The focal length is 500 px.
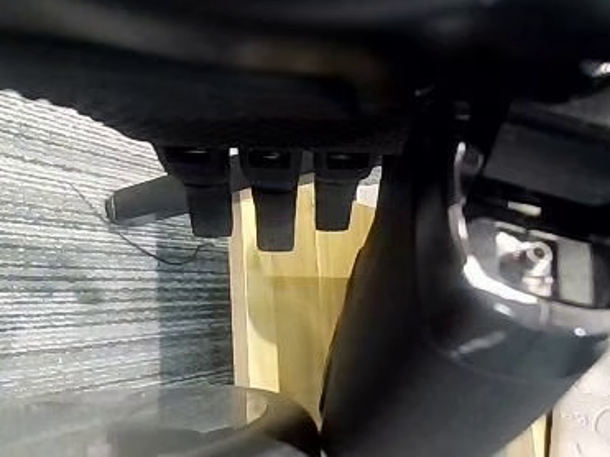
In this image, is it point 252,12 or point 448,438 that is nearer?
point 252,12

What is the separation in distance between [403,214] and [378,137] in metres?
0.02

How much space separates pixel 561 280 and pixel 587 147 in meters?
0.02

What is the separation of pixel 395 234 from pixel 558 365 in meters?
0.03

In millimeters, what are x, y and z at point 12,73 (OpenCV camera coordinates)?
(-37, -20, 66)

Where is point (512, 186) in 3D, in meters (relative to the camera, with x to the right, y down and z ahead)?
(0.027, -0.005, 0.063)

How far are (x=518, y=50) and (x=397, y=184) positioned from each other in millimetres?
23

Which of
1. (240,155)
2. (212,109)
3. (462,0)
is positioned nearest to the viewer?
(462,0)

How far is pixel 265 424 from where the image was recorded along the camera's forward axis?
0.401 feet

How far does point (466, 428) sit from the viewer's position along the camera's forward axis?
0.245ft

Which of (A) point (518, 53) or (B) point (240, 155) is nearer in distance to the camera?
(A) point (518, 53)

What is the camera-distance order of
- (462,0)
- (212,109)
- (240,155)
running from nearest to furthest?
(462,0) < (212,109) < (240,155)

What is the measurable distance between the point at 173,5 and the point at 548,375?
0.06 meters

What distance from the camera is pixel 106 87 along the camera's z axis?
0.215 ft

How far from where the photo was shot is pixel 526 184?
0.06 m

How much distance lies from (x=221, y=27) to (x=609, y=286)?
0.06m

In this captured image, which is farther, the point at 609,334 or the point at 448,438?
the point at 448,438

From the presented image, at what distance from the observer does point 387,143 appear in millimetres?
88

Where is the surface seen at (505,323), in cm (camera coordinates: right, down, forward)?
(2.3, 1.1, 5.6)

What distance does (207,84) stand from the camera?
6.5cm

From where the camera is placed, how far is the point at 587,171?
0.06 metres

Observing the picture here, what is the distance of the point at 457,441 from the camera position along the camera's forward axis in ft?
0.26

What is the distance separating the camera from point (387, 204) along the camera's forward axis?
0.238ft
